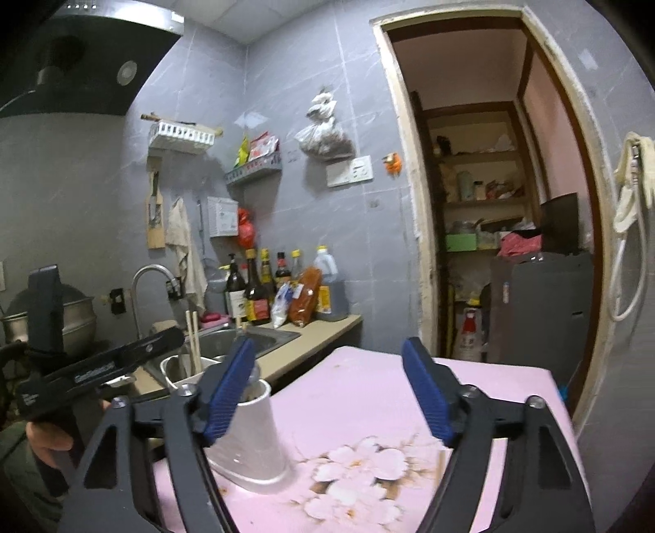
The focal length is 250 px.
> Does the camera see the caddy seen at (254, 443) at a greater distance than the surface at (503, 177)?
No.
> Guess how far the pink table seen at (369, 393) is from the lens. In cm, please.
38.3 cm.
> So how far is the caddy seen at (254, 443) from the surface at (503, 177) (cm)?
222.5 cm.
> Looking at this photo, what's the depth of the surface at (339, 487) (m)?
0.195 m.
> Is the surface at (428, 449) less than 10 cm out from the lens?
No.
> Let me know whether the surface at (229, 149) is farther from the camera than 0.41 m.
Yes.
